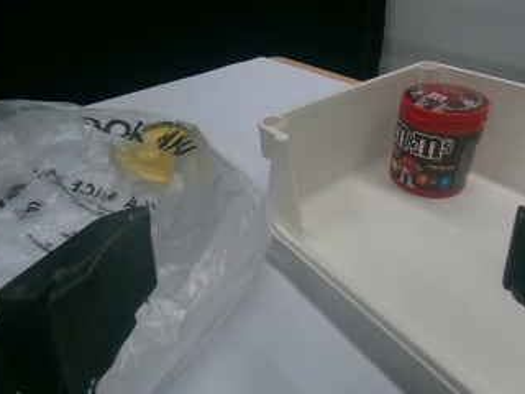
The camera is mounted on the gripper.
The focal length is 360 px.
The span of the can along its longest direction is 0.09 meters.
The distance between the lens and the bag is 0.32 meters.
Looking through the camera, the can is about 0.26 meters away.
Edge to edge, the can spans 0.06 meters.
